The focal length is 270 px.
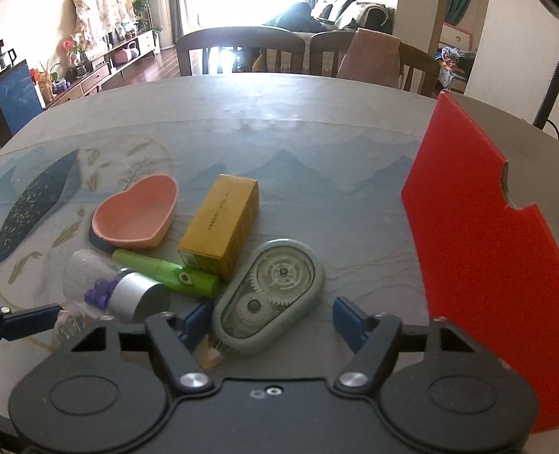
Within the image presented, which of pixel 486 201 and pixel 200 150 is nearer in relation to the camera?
pixel 486 201

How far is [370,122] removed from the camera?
0.315 metres

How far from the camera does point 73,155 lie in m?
0.275

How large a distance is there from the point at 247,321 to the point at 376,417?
0.108 m

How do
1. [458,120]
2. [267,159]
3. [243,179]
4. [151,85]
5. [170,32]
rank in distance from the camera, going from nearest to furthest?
[458,120], [243,179], [267,159], [151,85], [170,32]

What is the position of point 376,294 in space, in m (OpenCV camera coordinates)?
(0.064, 0.044, 0.168)

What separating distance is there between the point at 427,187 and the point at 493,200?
0.249 feet

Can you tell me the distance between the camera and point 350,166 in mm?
254

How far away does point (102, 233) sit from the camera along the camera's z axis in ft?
0.556

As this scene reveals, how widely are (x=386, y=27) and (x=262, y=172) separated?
1.833 m

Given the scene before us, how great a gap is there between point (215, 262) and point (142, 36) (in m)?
4.224

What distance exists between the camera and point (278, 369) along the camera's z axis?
0.448ft

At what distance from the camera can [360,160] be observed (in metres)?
0.260

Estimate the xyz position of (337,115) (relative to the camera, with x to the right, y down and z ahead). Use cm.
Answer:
(7.4, -14.3, 32.2)

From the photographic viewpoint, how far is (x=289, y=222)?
206 mm

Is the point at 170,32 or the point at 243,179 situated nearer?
the point at 243,179

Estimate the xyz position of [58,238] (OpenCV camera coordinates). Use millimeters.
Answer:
(-205, 8, 190)

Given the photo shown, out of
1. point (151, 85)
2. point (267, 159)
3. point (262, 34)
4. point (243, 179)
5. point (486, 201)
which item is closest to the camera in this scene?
point (486, 201)

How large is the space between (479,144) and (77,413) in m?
0.187

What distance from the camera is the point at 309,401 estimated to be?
0.158ft

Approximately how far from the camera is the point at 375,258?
18.6cm

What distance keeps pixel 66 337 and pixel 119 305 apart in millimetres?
52
